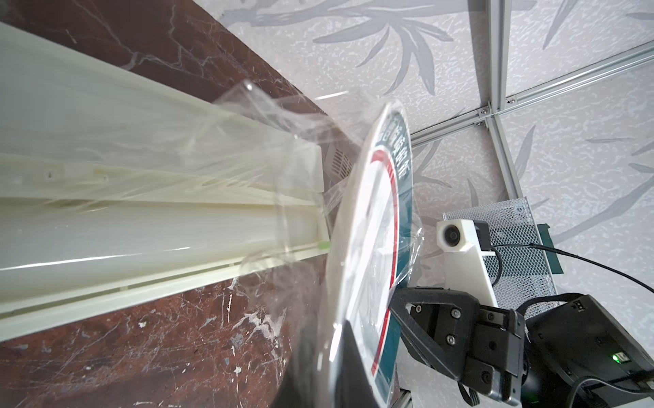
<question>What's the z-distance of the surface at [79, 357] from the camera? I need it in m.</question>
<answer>around 0.186 metres</answer>
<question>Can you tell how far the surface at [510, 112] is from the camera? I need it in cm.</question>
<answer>around 65.2 centimetres</answer>
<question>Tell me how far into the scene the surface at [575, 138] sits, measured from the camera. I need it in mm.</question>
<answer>around 568 millimetres</answer>
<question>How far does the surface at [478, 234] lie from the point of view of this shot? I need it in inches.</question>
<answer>around 9.5 inches</answer>
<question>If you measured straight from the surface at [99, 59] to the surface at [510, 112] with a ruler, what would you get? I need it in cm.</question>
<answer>around 87.2 centimetres</answer>
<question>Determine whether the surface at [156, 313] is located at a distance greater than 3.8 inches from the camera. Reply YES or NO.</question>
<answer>YES</answer>
